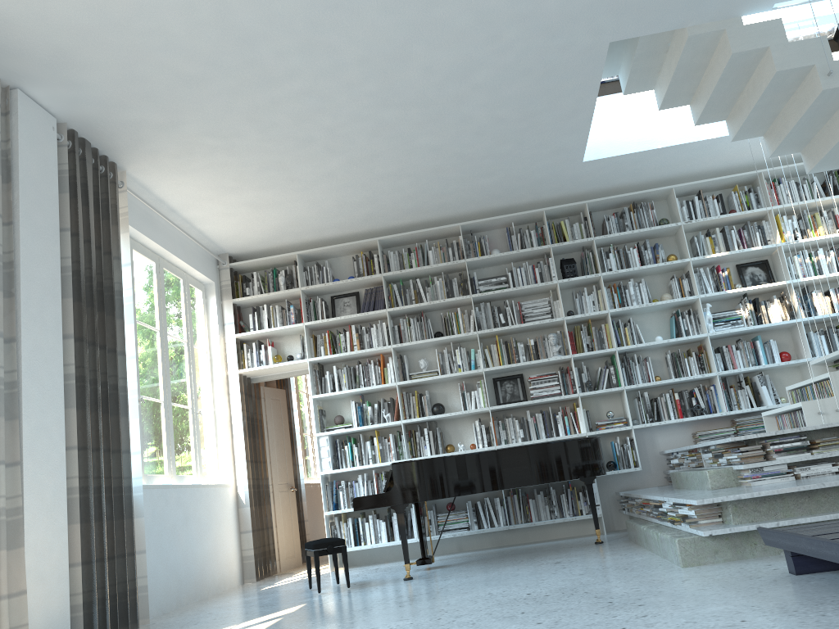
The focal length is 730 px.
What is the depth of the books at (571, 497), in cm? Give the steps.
Edges: (568, 482), (575, 515)
True size ≈ 31.9 cm
Size in the image = √((575 - 568)² + (515 - 482)²) = 34 px
Depth = focal length · true size / size in the image = 730 · 31.9 / 34 = 684.9 cm
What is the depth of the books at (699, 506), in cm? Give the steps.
Edges: (673, 505), (719, 506)
True size ≈ 26.9 cm
Size in the image = √((719 - 673)² + (506 - 505)²) = 46 px
Depth = focal length · true size / size in the image = 730 · 26.9 / 46 = 426.9 cm
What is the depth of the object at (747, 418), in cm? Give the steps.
Edges: (731, 420), (762, 419)
True size ≈ 28.5 cm
Size in the image = √((762 - 731)² + (420 - 419)²) = 31 px
Depth = focal length · true size / size in the image = 730 · 28.5 / 31 = 671.1 cm
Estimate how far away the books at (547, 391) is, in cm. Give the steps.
Edges: (530, 393), (560, 389)
True size ≈ 29.7 cm
Size in the image = √((560 - 530)² + (393 - 389)²) = 30 px
Depth = focal length · true size / size in the image = 730 · 29.7 / 30 = 722.7 cm
